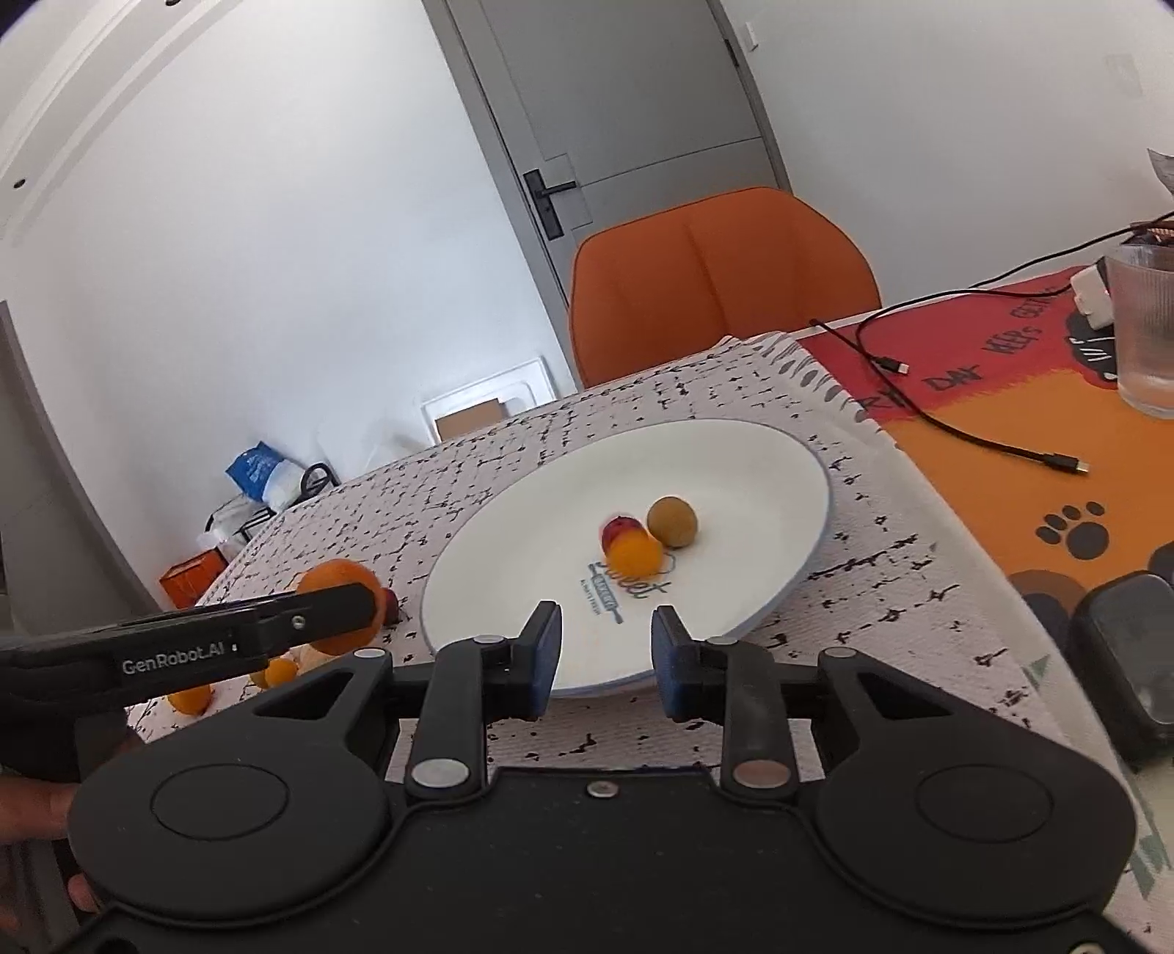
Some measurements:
1. Imagine a barrier running down the right edge of the frame. Which would be nearer to it sideways, the small orange fruit at pixel column 189, row 704 or the yellow-green fruit at pixel column 670, row 521?
the yellow-green fruit
2. If rows were numbered upward starting from the bottom edge, which of the yellow-green fruit at pixel column 670, row 521 or the small orange fruit at pixel column 189, row 704 would be in a higher-numbered row?
the yellow-green fruit
3. To guard the small orange fruit at pixel column 189, row 704 against a sideways collision with the yellow-green fruit at pixel column 670, row 521, on which side of the small orange fruit at pixel column 189, row 704 should a bumper go, left or right?
right
4. Suppose the image is a map with north at the top. Is the yellow-green fruit at pixel column 670, row 521 north of the small orange fruit at pixel column 189, row 704?
yes
